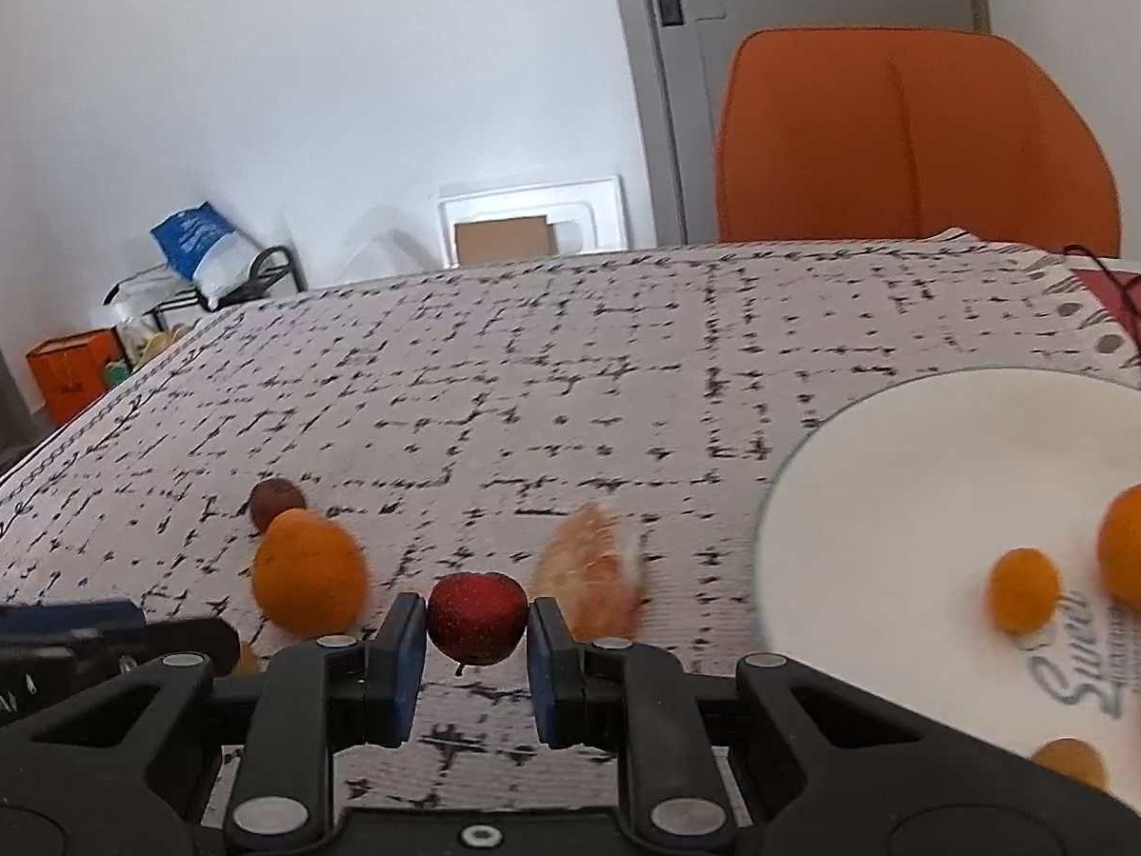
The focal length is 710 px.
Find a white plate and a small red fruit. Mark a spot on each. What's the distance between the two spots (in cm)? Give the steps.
White plate: pixel (890, 461), depth ≈ 20.5 cm
Small red fruit: pixel (476, 615), depth ≈ 12.2 cm
Difference across the image ≈ 13.6 cm
Depth difference = 20.5 − 12.2 = 8.3 cm
Straight-line distance = √(difference across the image² + depth difference²) = √(13.6² + 8.3²) = 15.9 cm
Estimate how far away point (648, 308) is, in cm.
39.9
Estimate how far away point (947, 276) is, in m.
0.350
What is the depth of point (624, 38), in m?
1.416
